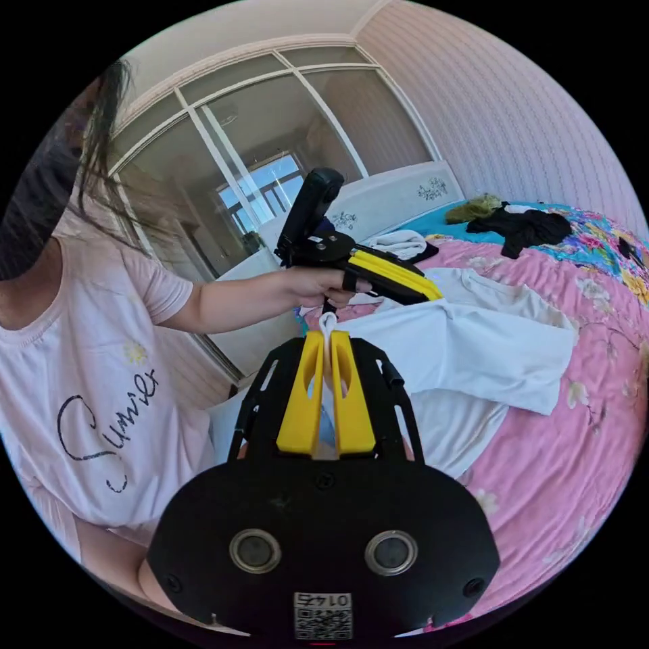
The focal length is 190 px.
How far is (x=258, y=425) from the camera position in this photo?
63mm

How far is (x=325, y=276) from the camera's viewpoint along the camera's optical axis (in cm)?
21.1

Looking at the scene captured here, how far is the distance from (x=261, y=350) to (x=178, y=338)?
2.512ft

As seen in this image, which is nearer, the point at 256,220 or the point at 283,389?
the point at 283,389

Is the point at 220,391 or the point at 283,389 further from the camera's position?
the point at 220,391

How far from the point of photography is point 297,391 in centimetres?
7.8

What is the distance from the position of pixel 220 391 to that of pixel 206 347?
0.416 meters

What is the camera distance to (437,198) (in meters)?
1.311

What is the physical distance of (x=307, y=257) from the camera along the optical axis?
0.653 ft

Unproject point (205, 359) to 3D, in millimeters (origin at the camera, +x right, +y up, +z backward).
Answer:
(-1096, -249, -1525)

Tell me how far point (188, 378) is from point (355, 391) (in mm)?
1575

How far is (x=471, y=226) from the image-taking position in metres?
0.757

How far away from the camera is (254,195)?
118.7 centimetres

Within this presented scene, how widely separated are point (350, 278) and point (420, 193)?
5.852 feet

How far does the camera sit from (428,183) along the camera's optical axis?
1258 mm

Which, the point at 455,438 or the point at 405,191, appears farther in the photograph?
the point at 405,191

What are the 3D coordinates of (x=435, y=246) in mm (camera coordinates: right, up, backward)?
(537, 417, -778)
